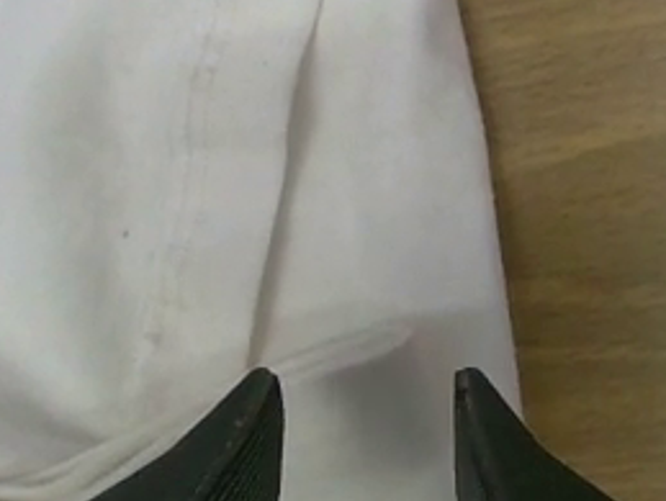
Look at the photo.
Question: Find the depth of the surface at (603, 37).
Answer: 17.0 cm

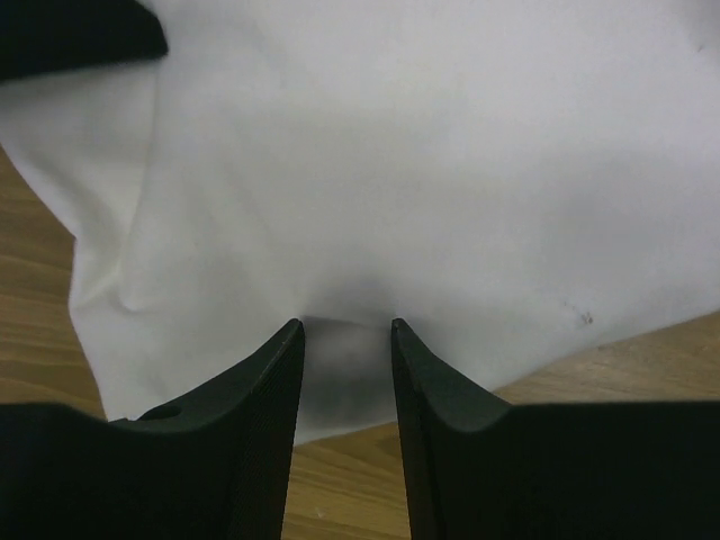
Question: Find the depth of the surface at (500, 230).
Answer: 15.0 cm

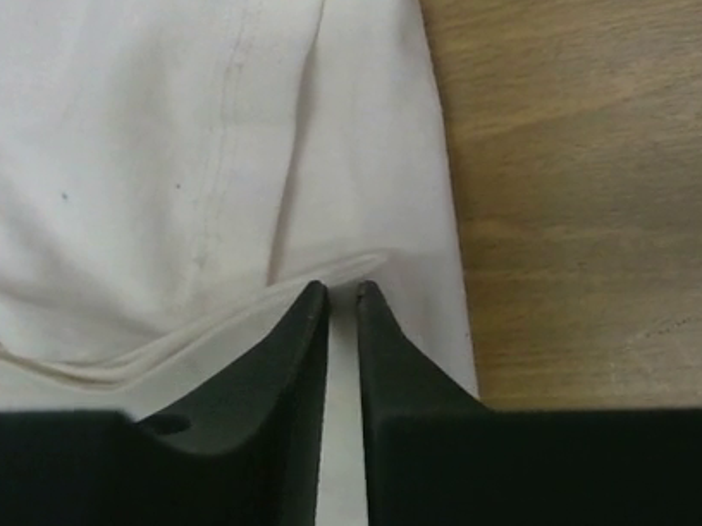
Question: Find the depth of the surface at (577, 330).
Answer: 16.3 cm

